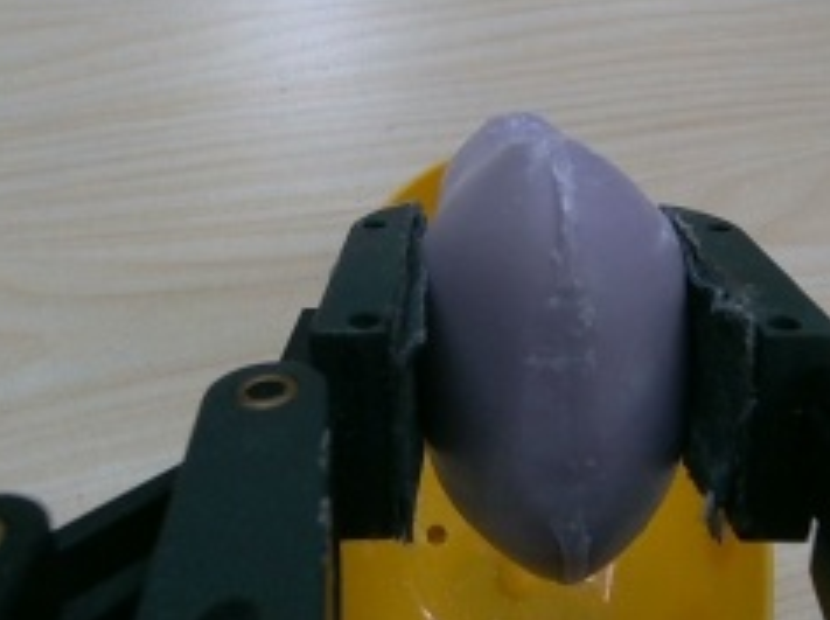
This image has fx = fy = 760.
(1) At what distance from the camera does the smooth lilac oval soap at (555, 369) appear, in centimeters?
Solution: roughly 7.7 cm
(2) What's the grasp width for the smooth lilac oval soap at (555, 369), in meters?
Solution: roughly 0.028 m
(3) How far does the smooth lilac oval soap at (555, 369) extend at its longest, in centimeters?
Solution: roughly 4.8 cm
